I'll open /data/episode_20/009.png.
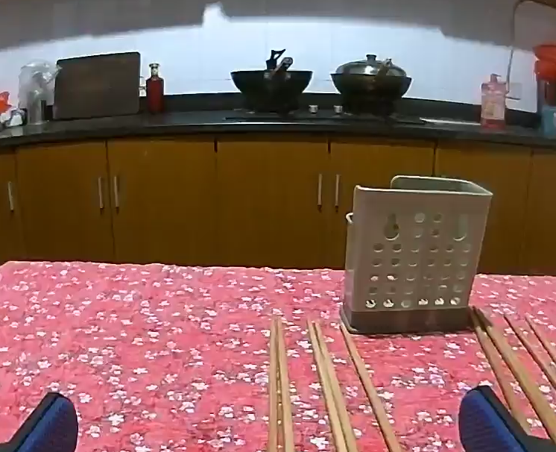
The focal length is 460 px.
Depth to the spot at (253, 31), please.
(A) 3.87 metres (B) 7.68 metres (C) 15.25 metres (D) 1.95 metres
(D) 1.95 metres
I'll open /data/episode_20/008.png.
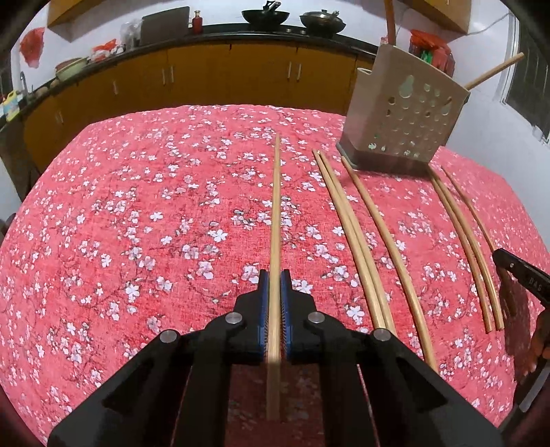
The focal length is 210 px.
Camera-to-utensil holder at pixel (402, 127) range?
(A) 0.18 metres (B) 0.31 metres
(A) 0.18 metres
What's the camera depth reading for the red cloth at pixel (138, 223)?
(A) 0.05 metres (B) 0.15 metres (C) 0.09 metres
(B) 0.15 metres
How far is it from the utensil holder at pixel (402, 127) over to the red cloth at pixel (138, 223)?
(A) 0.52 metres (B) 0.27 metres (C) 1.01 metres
(B) 0.27 metres
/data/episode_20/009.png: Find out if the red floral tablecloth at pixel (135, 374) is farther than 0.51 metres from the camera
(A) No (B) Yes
(A) No
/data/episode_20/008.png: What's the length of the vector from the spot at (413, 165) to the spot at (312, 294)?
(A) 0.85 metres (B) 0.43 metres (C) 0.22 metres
(C) 0.22 metres
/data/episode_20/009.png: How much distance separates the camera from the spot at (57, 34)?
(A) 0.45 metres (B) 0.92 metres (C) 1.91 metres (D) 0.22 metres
(C) 1.91 metres
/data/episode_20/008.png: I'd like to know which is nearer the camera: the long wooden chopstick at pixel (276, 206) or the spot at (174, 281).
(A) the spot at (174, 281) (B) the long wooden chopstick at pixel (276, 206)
(A) the spot at (174, 281)
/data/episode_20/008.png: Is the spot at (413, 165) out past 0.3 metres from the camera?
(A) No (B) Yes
(A) No
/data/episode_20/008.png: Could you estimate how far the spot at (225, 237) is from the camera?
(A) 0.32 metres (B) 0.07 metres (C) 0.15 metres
(C) 0.15 metres
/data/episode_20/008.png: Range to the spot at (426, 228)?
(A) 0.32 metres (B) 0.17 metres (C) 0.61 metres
(B) 0.17 metres
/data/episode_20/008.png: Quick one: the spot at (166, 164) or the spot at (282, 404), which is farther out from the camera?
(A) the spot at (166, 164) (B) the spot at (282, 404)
(A) the spot at (166, 164)
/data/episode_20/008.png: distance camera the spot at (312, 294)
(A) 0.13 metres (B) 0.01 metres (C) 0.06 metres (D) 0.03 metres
(A) 0.13 metres
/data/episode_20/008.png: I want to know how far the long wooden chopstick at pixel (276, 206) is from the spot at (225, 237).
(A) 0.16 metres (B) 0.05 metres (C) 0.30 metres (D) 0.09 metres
(B) 0.05 metres
